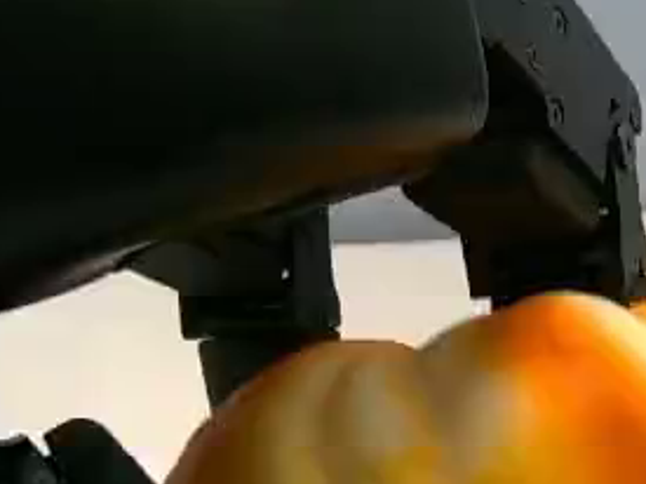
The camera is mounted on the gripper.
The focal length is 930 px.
Find the real distance, not the image one, between the spot at (x=377, y=247) and the spot at (x=19, y=353). Round it. Tell me briefly.
Answer: Estimated: 16cm.
Checking: how far is the spot at (x=377, y=247) from my camera right now? Round it. Tell me briefly.
Answer: Somewhere near 44cm.
depth from camera for the spot at (x=41, y=332)
Round it. Answer in a sentence.
Answer: I'd estimate 38cm.
